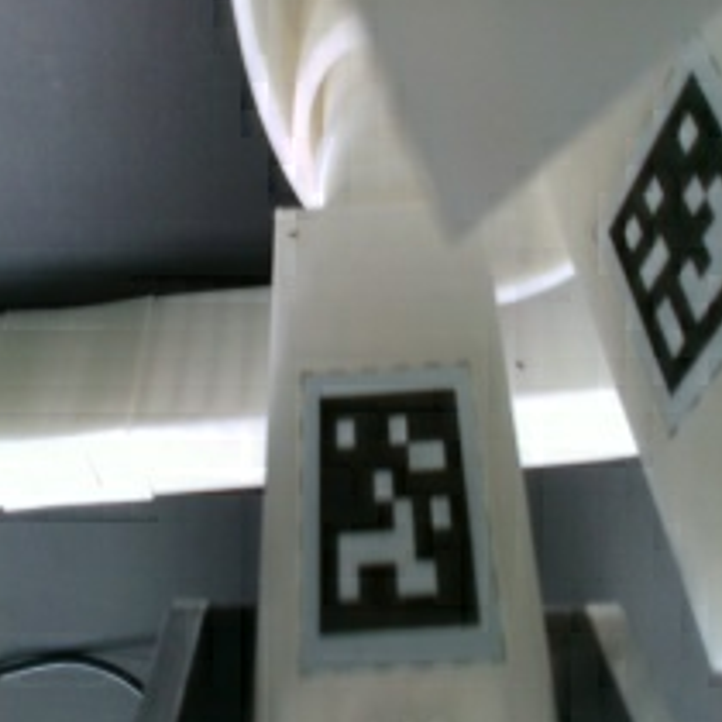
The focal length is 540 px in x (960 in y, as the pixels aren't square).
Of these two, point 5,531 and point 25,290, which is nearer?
point 25,290

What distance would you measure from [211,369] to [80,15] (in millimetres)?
62

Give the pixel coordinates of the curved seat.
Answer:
(328, 94)

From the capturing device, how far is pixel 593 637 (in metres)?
0.079

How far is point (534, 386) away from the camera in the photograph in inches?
5.91

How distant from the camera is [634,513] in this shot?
232 mm

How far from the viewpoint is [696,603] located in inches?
3.24

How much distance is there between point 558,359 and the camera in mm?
152

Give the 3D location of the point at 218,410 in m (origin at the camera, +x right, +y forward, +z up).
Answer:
(-0.041, 0.156, -0.008)

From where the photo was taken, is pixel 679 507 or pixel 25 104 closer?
pixel 679 507

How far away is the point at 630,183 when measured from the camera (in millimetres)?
92

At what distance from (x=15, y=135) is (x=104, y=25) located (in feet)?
0.119

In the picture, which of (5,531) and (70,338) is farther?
(5,531)

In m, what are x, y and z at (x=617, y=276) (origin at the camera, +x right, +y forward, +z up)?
(0.045, 0.096, 0.008)

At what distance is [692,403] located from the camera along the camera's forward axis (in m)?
0.082

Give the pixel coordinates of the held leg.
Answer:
[393,455]

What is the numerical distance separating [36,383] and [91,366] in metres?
0.017

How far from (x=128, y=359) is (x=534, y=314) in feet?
0.400

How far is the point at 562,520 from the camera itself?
0.235 m
